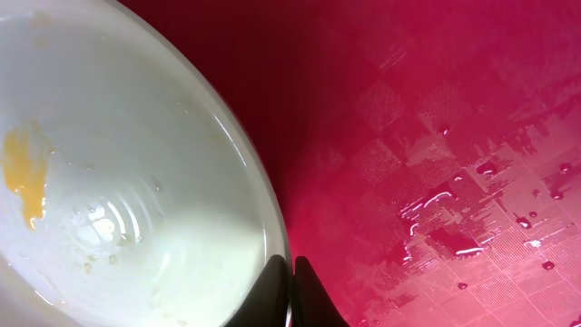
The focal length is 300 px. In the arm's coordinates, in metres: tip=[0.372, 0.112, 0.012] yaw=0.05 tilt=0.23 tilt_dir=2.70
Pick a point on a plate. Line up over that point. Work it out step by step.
Plate: at (136, 182)
Spot straight below the gripper: (297, 240)
Error right in the picture ≈ -0.057 m
Error up in the picture ≈ 0.023 m
Picture right, in the arm's axes = (cos(yaw), sin(yaw)) = (cos(0.05), sin(0.05)) = (0.999, 0.050)
Picture up, in the arm's axes = (-sin(yaw), cos(yaw)) = (-0.050, 0.999)
Move = error right * picture right + error up * picture up = -0.057 * (0.999, 0.050) + 0.023 * (-0.050, 0.999) = (-0.058, 0.020) m
Target = tip + move = (0.372, 0.112) + (-0.058, 0.020) = (0.314, 0.132) m
Distance to move = sqrt((-0.058)^2 + 0.020^2) = 0.061 m
Lined up before moving (within 0.02 m)? 0.061 >= 0.02, so no
